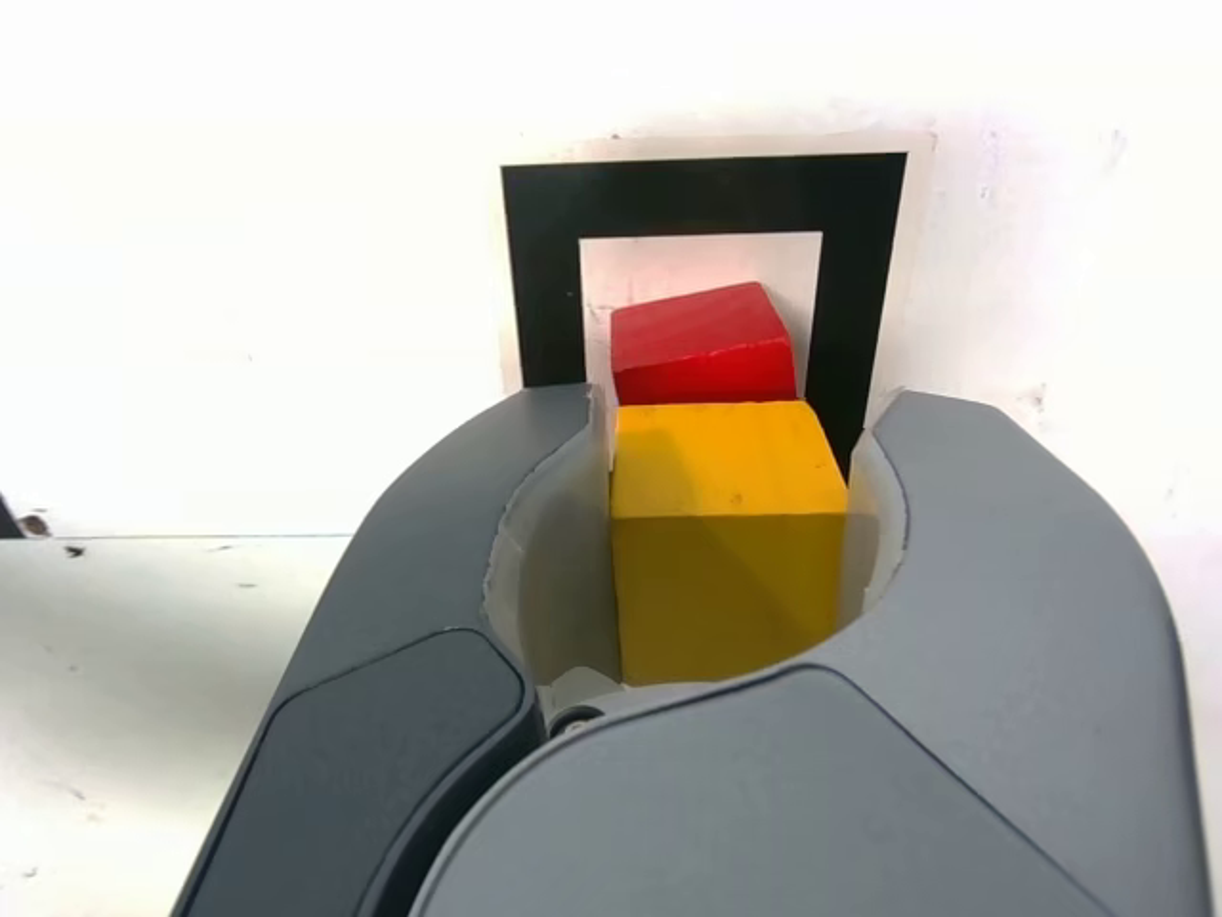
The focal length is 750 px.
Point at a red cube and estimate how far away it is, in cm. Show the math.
Location: (715, 344)
Opposite edges: (611, 347), (790, 341)
Span in the image = √((790 − 611)² + (347 − 341)²) = 179 px
True span ≈ 4.2 cm
Depth = focal length × true span / span in the image = 750 × 4.2 / 179 = 17.6 cm
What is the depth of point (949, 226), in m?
0.185
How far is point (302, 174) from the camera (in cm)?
18.1
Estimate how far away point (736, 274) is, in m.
0.192
